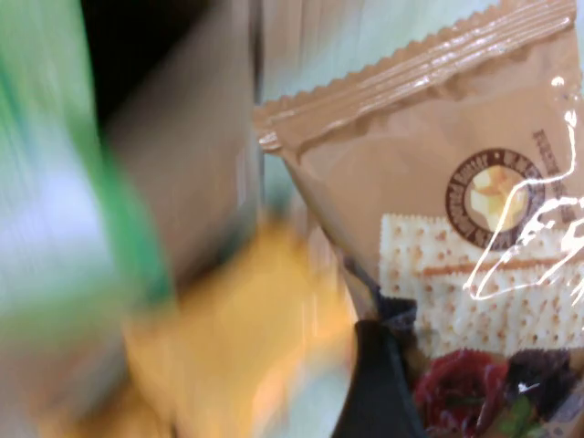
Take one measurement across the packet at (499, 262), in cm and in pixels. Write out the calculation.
Physical size ~ 7.7 cm
Edges: (406, 47), (561, 403)
Size in the image = sqrt((561 - 406)**2 + (403 - 47)**2) = 388 px
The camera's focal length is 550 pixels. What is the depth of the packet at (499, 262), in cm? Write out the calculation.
Distance = focal length * physical size / size in the image = 550 * 7.7 / 388 = 10.9 cm
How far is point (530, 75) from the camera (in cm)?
10.4
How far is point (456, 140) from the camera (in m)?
0.107
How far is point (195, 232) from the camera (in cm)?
25.9
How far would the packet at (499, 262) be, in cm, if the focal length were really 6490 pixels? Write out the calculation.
Distance = focal length * physical size / size in the image = 6490 * 7.7 / 388 = 128.8 cm
